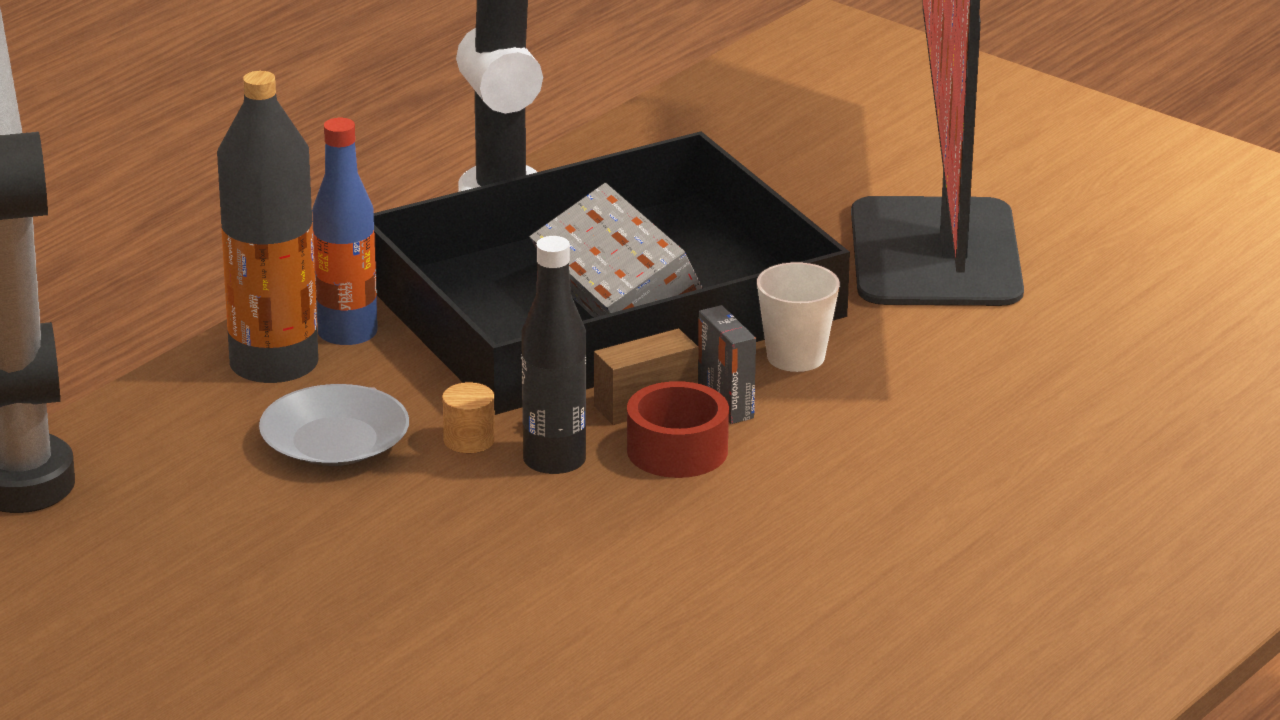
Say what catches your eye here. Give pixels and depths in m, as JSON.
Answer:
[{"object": "box", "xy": [618, 255], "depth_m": 3.706}]

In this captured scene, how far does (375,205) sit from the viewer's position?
5.450 metres

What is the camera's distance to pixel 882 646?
3265 mm

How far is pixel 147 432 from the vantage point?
11.693 ft

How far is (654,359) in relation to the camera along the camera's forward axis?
140.41 inches

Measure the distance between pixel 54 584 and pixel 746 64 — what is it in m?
1.245

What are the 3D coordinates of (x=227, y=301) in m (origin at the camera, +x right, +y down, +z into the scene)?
(-0.402, -0.057, 3.628)

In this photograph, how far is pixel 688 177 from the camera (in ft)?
12.998

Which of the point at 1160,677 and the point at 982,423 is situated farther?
the point at 982,423

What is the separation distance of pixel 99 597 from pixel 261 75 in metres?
0.538

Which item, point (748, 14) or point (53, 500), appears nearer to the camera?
point (53, 500)

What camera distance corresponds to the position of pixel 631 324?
11.900 ft

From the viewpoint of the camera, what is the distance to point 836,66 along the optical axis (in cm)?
425.4

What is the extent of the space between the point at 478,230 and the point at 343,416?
353mm

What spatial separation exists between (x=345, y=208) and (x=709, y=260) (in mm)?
424

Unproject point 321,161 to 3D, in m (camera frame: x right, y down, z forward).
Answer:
(-0.477, -0.297, 5.569)

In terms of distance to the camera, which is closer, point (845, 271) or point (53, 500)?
point (53, 500)

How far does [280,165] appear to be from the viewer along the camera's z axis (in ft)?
11.581
